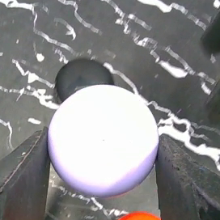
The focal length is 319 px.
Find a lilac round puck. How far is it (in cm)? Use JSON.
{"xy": [104, 139], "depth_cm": 13.2}
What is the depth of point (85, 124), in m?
0.133
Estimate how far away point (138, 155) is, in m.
0.132
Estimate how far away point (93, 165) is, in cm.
13.1
